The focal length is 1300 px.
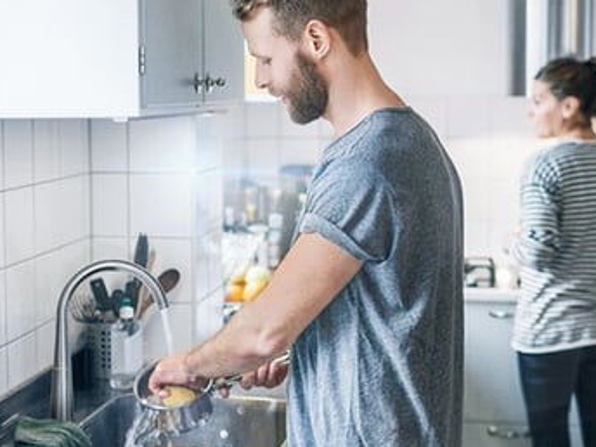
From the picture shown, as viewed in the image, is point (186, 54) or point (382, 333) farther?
point (186, 54)

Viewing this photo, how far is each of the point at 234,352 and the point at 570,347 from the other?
6.23 ft

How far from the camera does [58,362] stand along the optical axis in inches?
102

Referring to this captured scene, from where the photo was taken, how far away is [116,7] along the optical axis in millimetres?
2176

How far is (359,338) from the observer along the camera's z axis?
6.38 ft

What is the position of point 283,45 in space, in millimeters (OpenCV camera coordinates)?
(-24, -279, 2052)

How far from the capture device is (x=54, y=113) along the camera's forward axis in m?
2.19

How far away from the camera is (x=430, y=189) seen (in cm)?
194

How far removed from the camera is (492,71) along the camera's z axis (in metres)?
4.43

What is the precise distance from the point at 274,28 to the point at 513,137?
2.58 m

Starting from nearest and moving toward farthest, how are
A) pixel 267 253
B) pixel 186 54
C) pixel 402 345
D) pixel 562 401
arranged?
pixel 402 345 → pixel 186 54 → pixel 562 401 → pixel 267 253

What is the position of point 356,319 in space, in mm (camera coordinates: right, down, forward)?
(86, 144, 1945)

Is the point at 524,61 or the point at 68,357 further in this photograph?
the point at 524,61

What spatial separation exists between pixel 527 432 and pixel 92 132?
1775 mm

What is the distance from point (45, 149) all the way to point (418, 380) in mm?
1115

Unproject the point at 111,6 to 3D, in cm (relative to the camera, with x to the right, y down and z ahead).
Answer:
(-31, -37, 218)

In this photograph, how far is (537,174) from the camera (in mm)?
3585

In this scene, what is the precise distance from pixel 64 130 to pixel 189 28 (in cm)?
47

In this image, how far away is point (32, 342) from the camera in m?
2.68

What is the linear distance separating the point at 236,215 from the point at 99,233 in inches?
57.0

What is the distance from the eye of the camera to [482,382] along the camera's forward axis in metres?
4.04

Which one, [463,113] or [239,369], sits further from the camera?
[463,113]

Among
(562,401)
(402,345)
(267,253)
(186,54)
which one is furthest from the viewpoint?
(267,253)
